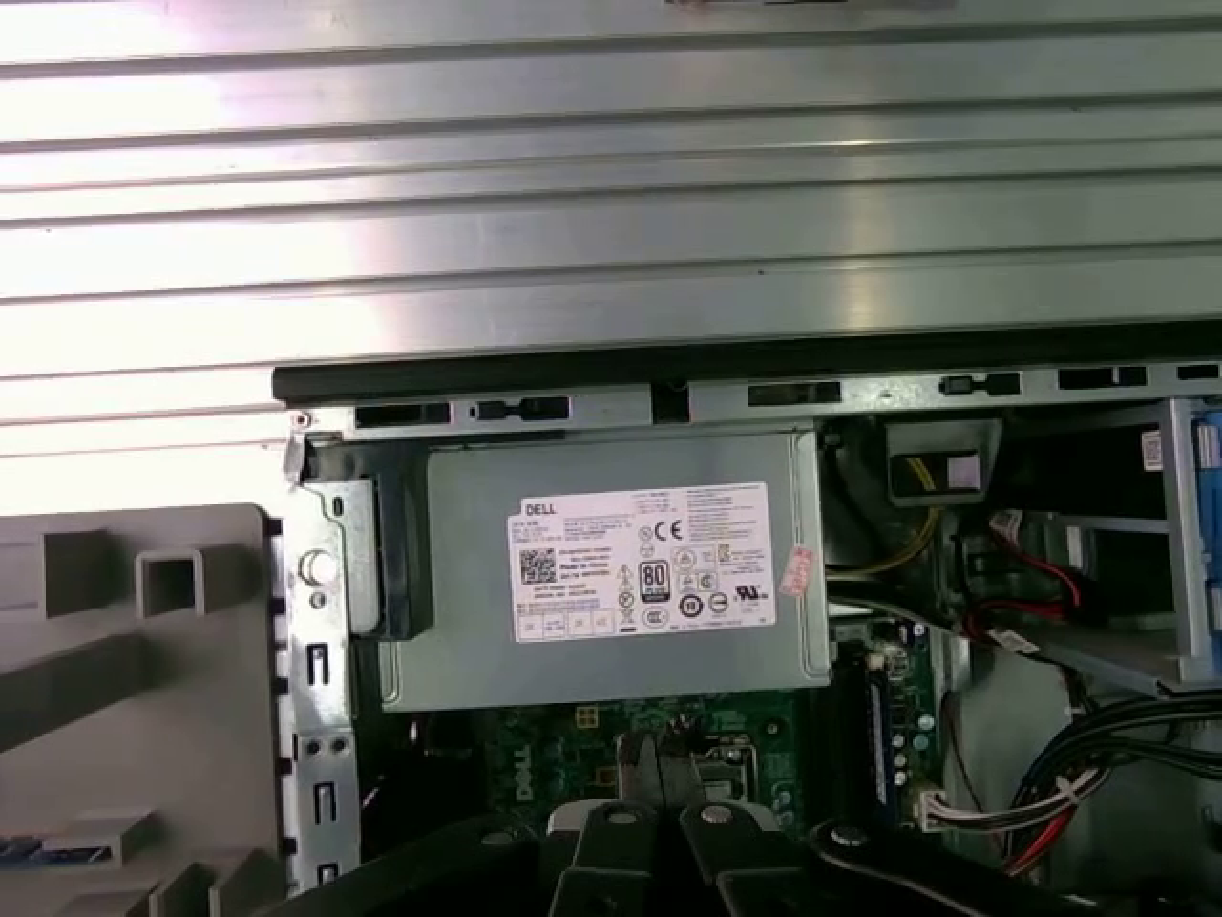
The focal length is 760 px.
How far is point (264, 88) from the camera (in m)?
0.385
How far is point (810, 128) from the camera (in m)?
0.390
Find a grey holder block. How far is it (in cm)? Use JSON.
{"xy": [58, 574], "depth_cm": 33.7}
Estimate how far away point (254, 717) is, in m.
0.370
